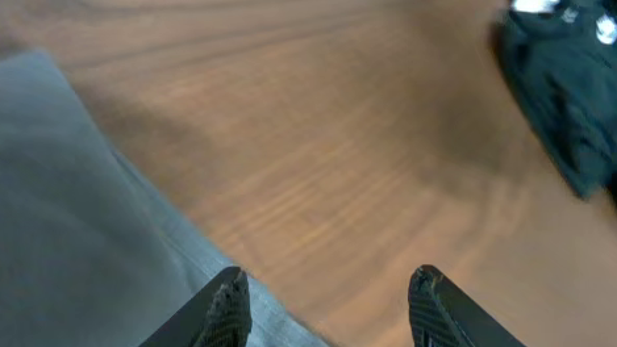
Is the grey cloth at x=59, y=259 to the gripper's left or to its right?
left

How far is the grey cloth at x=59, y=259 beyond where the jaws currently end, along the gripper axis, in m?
0.054 meters

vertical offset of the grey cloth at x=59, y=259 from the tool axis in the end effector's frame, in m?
0.041 meters down

